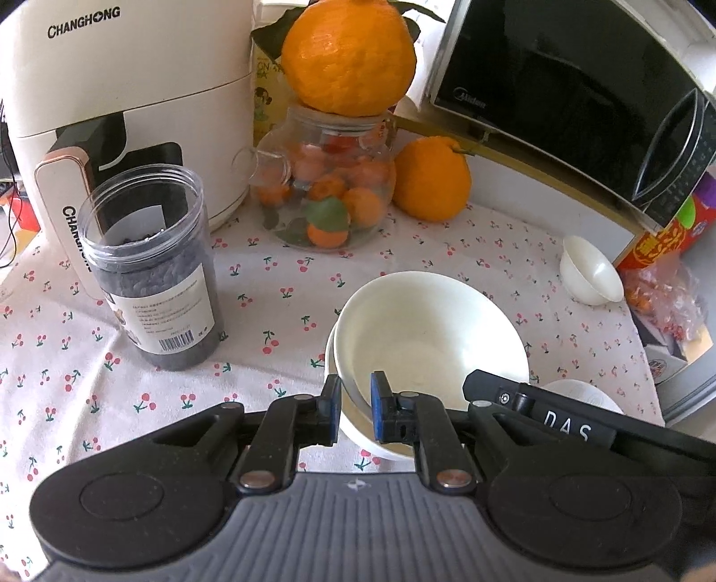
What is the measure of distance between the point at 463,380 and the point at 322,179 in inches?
7.58

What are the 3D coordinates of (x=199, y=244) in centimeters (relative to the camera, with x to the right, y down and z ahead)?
(-8.0, -3.0, 15.6)

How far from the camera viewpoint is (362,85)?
0.591ft

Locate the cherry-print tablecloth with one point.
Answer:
(278, 286)

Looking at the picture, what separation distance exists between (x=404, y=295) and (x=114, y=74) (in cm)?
23.6

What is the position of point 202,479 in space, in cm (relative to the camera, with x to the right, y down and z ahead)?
(-3.1, 3.5, 5.5)

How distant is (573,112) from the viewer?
11.48 inches

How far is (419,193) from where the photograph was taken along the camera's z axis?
1.100 ft

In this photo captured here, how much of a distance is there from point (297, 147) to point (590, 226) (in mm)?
490

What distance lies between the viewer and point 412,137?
0.401 meters

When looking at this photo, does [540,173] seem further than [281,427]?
Yes

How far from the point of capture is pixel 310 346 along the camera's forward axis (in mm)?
244

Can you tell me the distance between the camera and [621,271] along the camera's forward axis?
0.608 m

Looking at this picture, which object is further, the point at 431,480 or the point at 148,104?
the point at 148,104

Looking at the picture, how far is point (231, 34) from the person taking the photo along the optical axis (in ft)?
0.536

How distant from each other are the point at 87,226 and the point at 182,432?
143 mm

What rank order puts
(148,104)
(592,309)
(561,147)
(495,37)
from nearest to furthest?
1. (148,104)
2. (495,37)
3. (561,147)
4. (592,309)

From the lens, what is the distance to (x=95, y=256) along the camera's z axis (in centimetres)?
11.9
